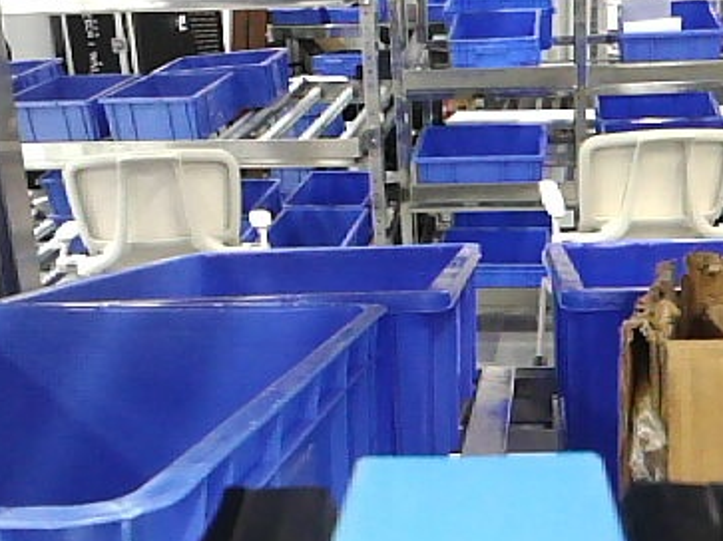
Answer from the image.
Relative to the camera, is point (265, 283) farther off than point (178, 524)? yes
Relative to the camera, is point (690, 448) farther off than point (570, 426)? no
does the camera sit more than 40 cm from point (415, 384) yes
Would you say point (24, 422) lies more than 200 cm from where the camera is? no
